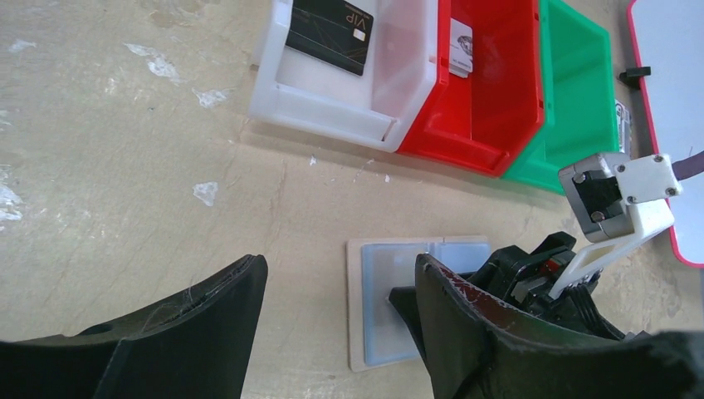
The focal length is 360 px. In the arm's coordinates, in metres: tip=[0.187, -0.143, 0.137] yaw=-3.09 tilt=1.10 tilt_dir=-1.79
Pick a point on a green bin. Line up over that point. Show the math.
Green bin: pixel (578, 133)
Spot straight below the gripper: (262, 268)
Error right in the image ≈ 0.328 m
Error up in the image ≈ 0.152 m
Image right, in the arm's axes = (cos(yaw), sin(yaw)) = (cos(-3.09), sin(-3.09)) = (-0.999, -0.052)
Image up, in the arm's axes = (-sin(yaw), cos(yaw)) = (0.052, -0.999)
Move = error right × image right + error up × image up = 0.328 × (-0.999, -0.052) + 0.152 × (0.052, -0.999) = (-0.320, -0.169) m
Target = tip + move = (0.187, -0.143) + (-0.320, -0.169) = (-0.133, -0.312) m
Length of the move = √((-0.320)² + (-0.169)²) = 0.362 m
Lined up already (within 0.02 m)? 0.362 ≥ 0.02, so no
